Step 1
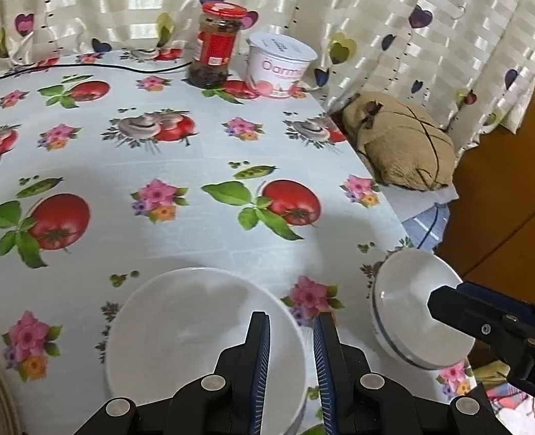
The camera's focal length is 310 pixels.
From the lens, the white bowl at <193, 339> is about 16.1cm away.
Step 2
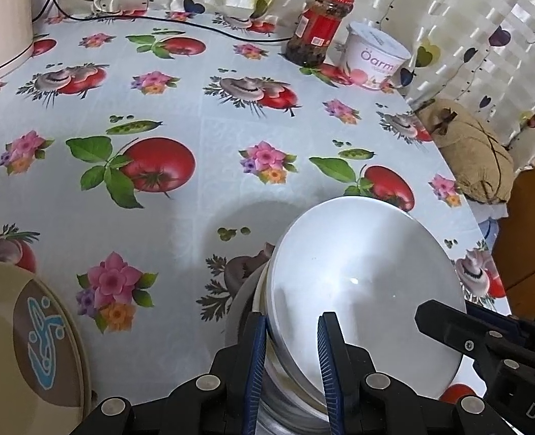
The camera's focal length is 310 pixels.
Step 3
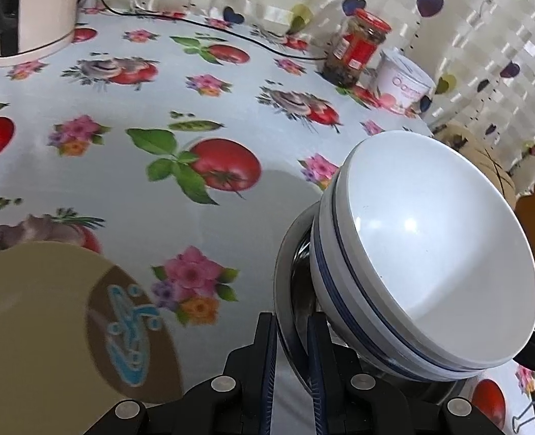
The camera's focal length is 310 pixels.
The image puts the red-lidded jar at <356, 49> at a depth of 42.7cm.
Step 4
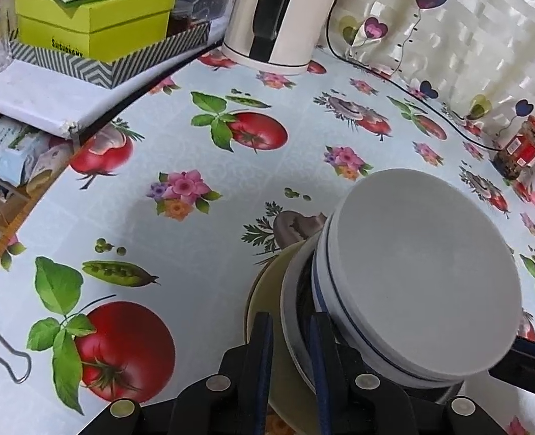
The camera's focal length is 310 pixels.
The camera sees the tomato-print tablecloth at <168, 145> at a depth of 28.3cm.
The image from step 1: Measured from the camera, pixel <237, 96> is 46.8cm away.
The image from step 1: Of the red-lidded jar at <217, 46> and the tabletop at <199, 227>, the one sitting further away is the red-lidded jar.
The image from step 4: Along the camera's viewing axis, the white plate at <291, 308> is 14.9cm out.
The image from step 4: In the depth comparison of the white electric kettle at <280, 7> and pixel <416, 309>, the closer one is pixel <416, 309>.
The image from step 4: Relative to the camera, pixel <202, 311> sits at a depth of 19.7cm.
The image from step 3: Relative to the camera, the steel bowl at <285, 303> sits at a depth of 12.3cm.
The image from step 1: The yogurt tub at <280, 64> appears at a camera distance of 44.0cm.
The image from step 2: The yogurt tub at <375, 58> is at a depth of 42.4cm.
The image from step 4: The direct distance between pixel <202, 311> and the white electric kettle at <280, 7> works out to 33.4cm.
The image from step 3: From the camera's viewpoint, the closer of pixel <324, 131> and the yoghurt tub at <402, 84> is pixel <324, 131>.
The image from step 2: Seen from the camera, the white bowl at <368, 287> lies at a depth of 17.9cm.
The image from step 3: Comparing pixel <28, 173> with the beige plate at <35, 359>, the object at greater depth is pixel <28, 173>.
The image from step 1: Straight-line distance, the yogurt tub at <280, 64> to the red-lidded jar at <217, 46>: 10.0cm.
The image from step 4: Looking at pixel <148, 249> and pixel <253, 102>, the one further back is pixel <253, 102>.
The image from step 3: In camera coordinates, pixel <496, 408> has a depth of 20.8cm.
